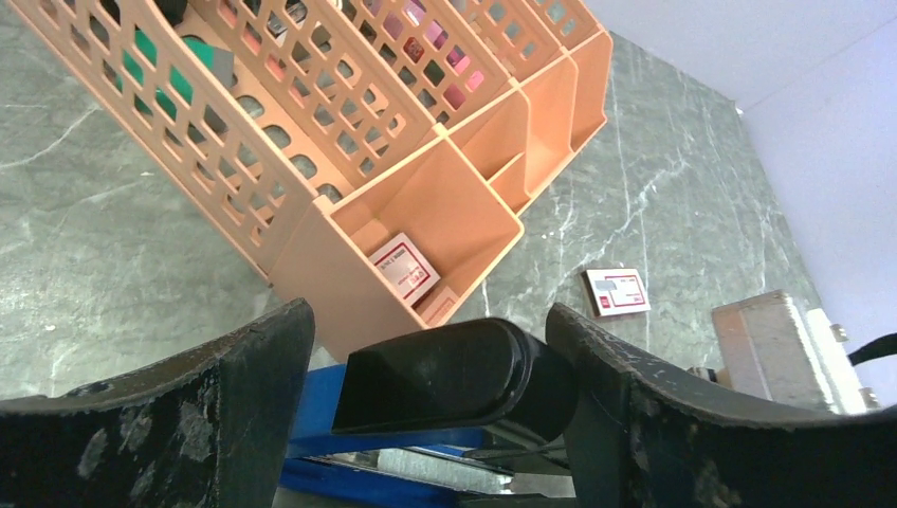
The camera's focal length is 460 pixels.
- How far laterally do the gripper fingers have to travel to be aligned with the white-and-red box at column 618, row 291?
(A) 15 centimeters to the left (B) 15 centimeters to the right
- B
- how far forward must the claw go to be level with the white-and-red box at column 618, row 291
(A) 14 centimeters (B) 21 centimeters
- A
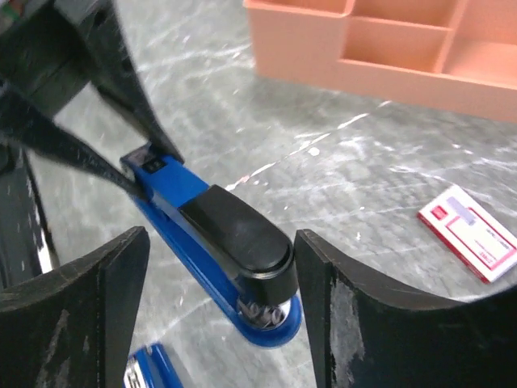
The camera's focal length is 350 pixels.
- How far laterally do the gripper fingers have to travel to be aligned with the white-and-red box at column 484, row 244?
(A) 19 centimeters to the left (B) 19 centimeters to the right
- B
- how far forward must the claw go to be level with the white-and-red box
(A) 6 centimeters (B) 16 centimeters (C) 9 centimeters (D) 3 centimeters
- A
